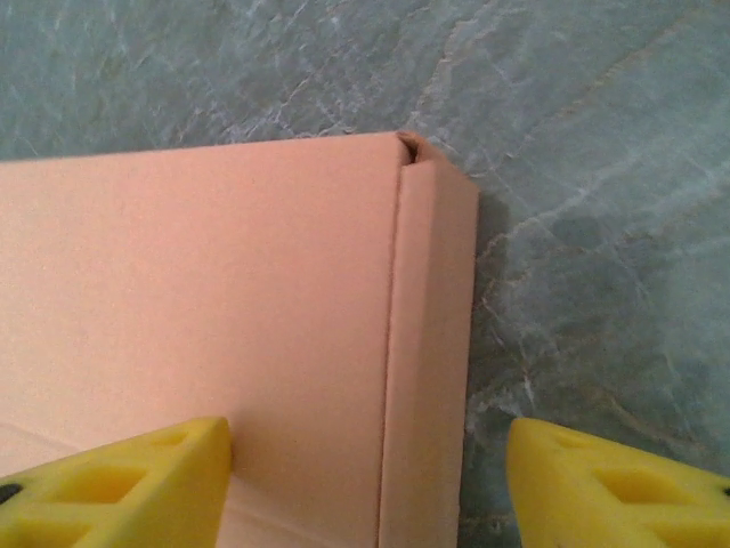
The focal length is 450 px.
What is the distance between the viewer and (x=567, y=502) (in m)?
0.068

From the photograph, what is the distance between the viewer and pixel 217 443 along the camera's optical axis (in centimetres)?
8.5

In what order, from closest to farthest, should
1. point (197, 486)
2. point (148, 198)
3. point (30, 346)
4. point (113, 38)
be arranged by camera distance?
1. point (197, 486)
2. point (148, 198)
3. point (30, 346)
4. point (113, 38)

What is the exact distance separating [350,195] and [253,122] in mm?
76

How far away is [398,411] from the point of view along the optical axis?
79 millimetres

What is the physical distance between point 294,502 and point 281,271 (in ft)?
0.149

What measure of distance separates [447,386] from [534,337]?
0.086 feet

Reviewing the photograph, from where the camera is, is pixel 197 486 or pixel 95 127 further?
pixel 95 127

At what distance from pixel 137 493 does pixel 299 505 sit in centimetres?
3.4

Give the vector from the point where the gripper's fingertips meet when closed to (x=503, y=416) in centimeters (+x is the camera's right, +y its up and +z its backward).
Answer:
(3.3, -0.1, -1.7)

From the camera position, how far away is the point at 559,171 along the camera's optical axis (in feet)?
0.340

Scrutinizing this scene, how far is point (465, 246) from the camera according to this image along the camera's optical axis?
101mm

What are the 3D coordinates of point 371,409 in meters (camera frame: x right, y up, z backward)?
(0.000, -0.025, -0.080)

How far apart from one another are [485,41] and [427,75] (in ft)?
0.053

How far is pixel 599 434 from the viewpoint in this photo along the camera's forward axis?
0.101 m

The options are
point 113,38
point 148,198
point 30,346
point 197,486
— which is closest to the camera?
point 197,486

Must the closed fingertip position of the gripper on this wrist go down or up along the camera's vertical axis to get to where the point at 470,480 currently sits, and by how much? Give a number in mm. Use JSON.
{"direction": "down", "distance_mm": 19}

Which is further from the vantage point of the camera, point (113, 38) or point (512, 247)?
point (113, 38)

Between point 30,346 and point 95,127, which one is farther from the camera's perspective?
point 95,127

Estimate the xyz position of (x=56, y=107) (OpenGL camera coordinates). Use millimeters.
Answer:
(-132, 69, -186)

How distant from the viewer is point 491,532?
112 mm

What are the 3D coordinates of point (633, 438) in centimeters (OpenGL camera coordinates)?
(5.9, -3.7, -9.8)

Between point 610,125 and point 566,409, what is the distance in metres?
0.066

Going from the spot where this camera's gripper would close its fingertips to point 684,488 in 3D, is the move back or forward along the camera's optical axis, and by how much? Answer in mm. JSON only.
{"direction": "back", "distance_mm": 29}

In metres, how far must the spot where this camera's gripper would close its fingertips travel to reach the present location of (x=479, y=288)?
0.045

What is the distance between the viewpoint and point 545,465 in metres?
0.076

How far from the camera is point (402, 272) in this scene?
3.11 inches
